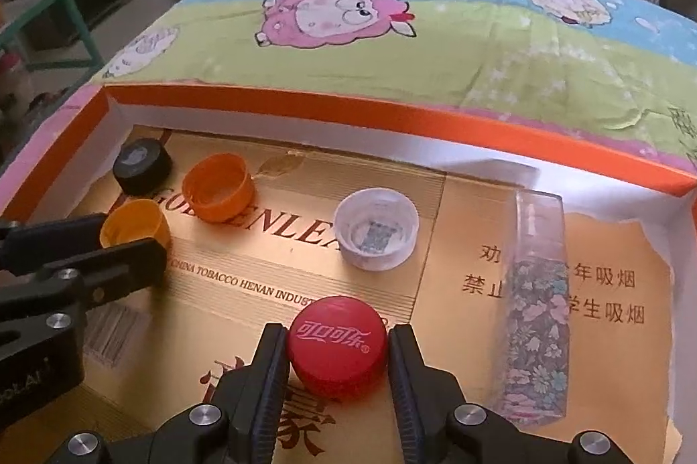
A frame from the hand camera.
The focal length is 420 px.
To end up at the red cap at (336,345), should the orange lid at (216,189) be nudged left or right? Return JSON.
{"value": "right"}

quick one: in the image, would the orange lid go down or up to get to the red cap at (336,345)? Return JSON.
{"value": "down"}

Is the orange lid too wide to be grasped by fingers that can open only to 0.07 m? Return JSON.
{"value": false}

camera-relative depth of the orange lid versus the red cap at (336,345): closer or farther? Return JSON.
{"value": "farther"}

